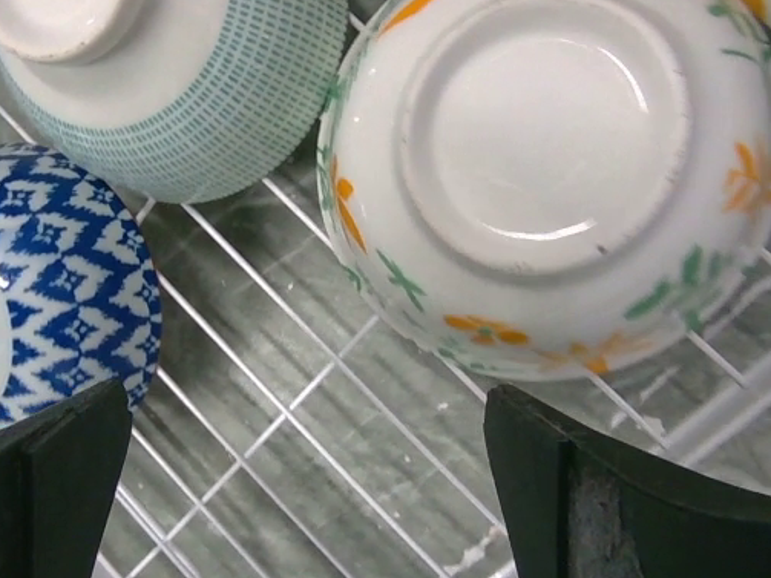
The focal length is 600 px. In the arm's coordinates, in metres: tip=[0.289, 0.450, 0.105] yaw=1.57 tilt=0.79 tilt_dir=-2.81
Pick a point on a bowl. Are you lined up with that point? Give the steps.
Bowl: at (554, 149)
Going straight down, the gripper lands at: (395, 334)
Error right in the picture ~ 0.052 m
Error up in the picture ~ 0.054 m
Picture right, in the arm's axes = (cos(yaw), sin(yaw)) = (cos(1.57), sin(1.57)) = (0.001, 1.000)
Picture up, in the arm's axes = (-sin(yaw), cos(yaw)) = (-1.000, 0.001)
Move = error right * picture right + error up * picture up = 0.052 * (0.001, 1.000) + 0.054 * (-1.000, 0.001) = (-0.054, 0.052) m
Goal = tip + move = (0.289, 0.450) + (-0.054, 0.052) = (0.235, 0.502) m
Distance to move = sqrt((-0.054)**2 + 0.052**2) = 0.075 m
Lined up (within 0.02 m)? 0.075 >= 0.02, so no
